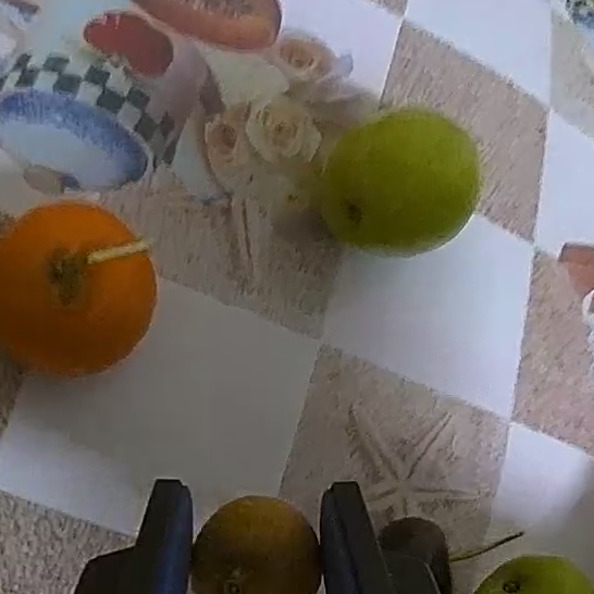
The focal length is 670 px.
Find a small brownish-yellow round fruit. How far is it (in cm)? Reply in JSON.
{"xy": [256, 581], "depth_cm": 11.2}
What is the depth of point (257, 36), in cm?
19.2
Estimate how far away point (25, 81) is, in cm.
16.4
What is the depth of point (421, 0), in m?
0.22
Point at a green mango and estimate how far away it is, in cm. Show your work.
Position in the image: (400, 181)
Edge pixels: (366, 120), (431, 249)
Apparent span = sqrt((431 - 366)**2 + (249 - 120)**2) = 144 px
Real span ~ 3.7 cm
Distance = focal length * real span / apparent span = 670 * 3.7 / 144 = 17.2 cm
